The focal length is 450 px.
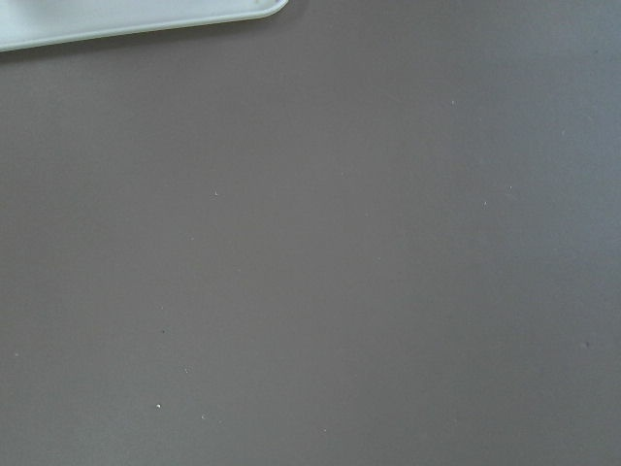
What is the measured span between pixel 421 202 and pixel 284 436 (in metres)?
0.224

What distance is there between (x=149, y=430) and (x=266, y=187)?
0.729 feet

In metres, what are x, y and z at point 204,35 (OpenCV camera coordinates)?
(-0.089, -0.168, 0.378)

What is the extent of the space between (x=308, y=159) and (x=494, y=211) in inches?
6.33

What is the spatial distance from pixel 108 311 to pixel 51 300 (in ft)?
0.157

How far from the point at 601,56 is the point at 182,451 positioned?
1.578 ft

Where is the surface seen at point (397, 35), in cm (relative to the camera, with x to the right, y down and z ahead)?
(7.3, -16.8, 38.0)

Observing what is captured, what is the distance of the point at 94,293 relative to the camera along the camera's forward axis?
0.374m

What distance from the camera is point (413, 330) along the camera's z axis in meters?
0.373

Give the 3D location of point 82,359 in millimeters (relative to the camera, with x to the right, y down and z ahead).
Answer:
(-189, 103, 373)

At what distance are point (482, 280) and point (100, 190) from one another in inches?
12.85

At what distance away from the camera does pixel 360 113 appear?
0.378 m

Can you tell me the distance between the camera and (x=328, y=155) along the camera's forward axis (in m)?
0.377

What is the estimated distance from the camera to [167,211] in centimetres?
37.6

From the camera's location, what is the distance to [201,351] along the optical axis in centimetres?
37.3

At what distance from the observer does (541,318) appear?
1.225 ft

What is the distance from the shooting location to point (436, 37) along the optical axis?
380 millimetres

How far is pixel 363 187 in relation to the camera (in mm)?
376
